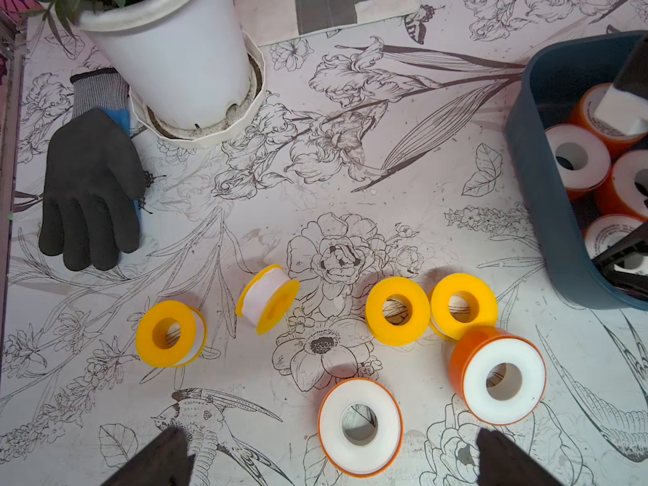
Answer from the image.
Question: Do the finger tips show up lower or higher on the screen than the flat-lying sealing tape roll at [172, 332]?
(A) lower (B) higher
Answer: (A)

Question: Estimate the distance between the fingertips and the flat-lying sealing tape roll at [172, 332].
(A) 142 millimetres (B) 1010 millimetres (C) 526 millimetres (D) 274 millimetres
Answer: (D)

